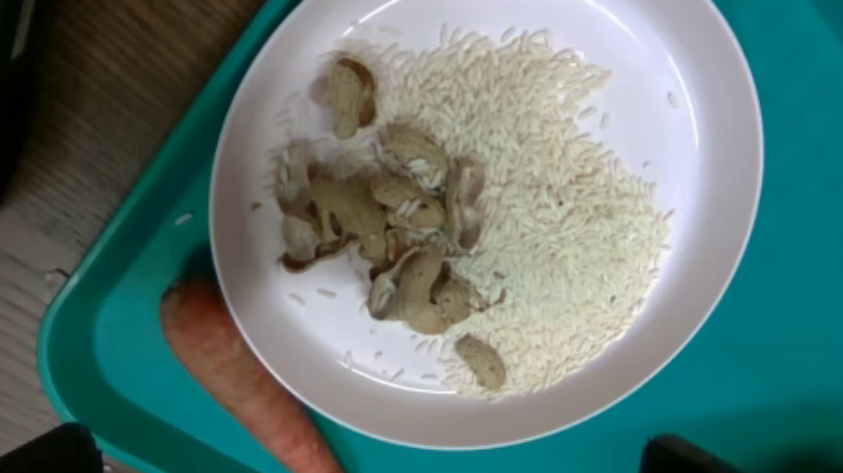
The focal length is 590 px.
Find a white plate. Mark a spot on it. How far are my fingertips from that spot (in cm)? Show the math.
Where the fingertips would meet: pixel (367, 456), depth ~ 9.5 cm
White plate: pixel (620, 8), depth ~ 18.7 cm
Forward = object depth - fingertip depth = 18.7 - 9.5 = 9.2 cm
Right of the fingertips ~ 8.0 cm
Down from the fingertips ~ -11.0 cm
Total distance = sqrt(forward**2 + right**2 + down**2) = sqrt(9.2**2 + 8.0**2 + (-11.0)**2) = 16.4 cm
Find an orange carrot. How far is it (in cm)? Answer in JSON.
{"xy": [207, 343], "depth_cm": 19.6}
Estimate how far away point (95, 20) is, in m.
0.18
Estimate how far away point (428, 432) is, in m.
0.23
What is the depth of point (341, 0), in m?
0.17
